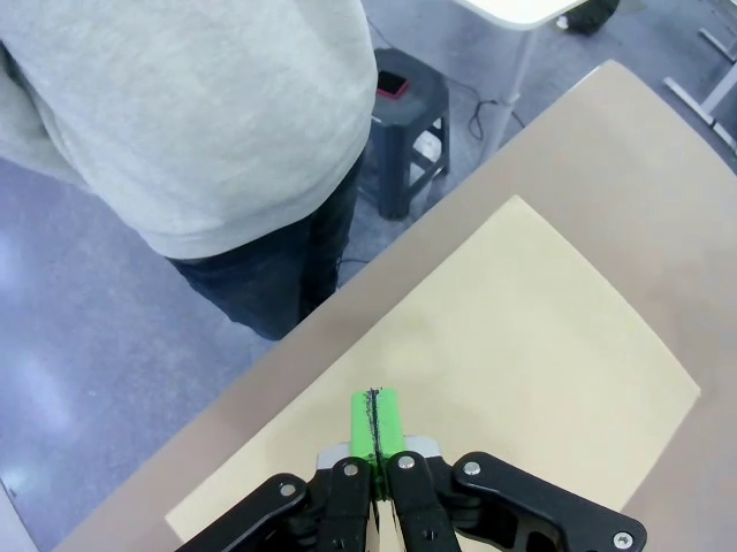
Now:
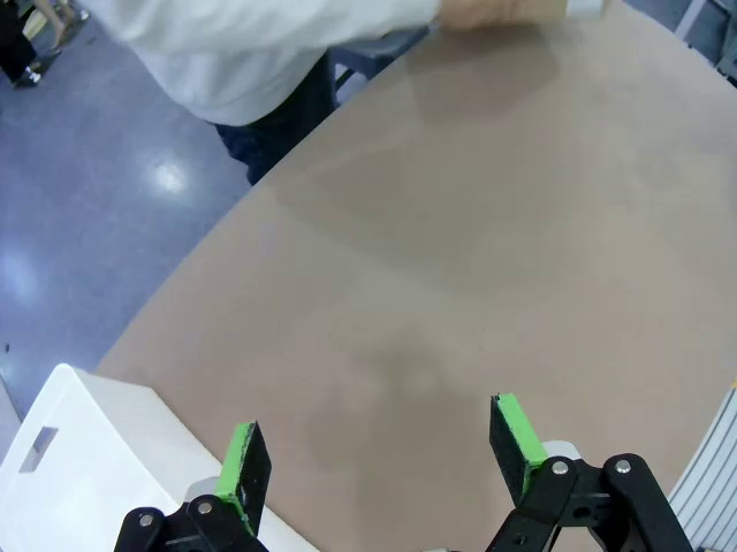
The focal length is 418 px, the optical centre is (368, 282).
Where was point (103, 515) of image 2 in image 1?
out of view
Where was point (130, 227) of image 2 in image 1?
[104, 262]
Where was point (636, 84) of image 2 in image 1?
[700, 266]
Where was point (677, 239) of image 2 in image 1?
[699, 473]
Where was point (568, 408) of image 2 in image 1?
out of view
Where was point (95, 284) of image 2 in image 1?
[63, 319]
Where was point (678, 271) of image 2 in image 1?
[690, 508]
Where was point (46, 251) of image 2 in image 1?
[17, 271]
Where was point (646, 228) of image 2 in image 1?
[672, 466]
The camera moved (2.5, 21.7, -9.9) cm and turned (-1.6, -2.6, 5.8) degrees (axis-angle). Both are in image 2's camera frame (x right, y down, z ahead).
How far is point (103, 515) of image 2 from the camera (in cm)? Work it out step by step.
In image 1: out of view, so can't triangulate
Estimated depth ≈ 35.3 cm
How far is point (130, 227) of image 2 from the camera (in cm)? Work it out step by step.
In image 1: (104, 262)
Lens distortion: too large to triangulate
Estimated depth ≈ 156.1 cm
